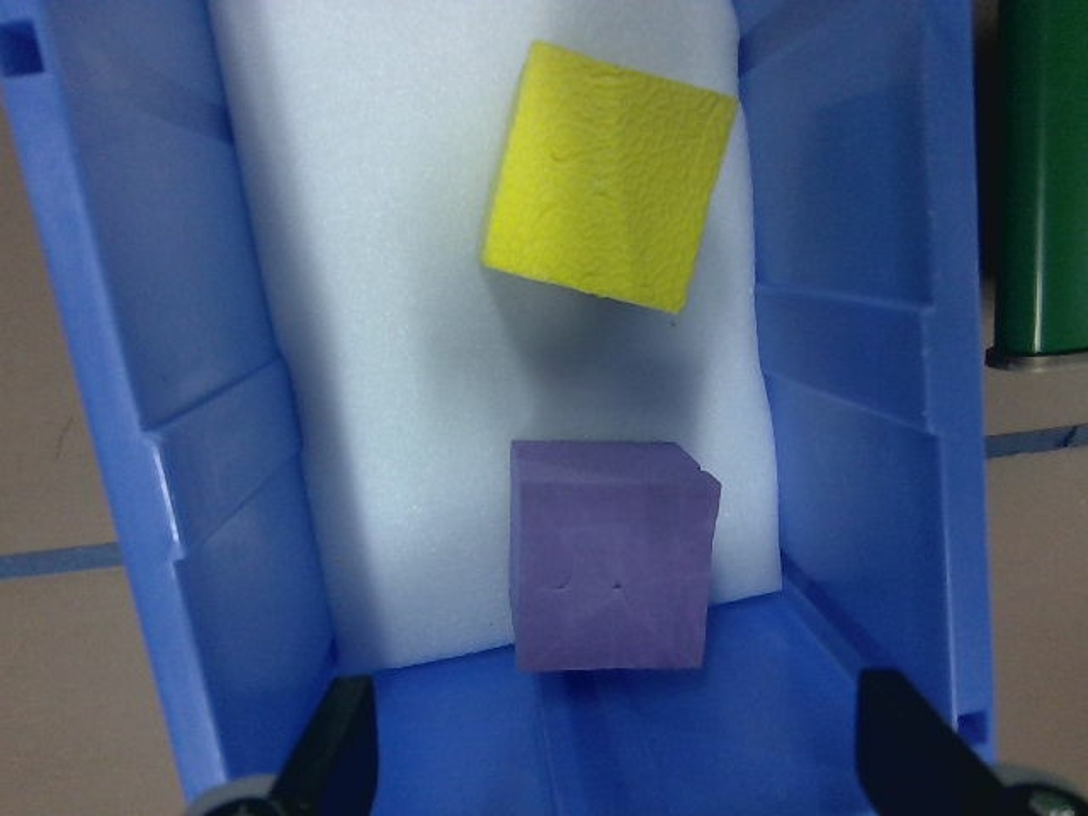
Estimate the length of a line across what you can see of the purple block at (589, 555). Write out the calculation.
Real size ~ 6.0 cm
Edge pixels: (510, 555), (711, 555)
Size in the image = 711 - 510 = 201 px
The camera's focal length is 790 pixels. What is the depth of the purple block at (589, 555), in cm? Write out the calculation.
Distance from the camera = focal length * real size / size in the image = 790 * 6.0 / 201 = 23.6 cm
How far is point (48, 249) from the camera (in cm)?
16.4
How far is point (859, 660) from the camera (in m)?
0.250
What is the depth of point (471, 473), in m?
0.279
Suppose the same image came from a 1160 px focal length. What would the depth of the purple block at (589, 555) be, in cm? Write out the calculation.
Distance from the camera = focal length * real size / size in the image = 1160 * 6.0 / 201 = 34.6 cm
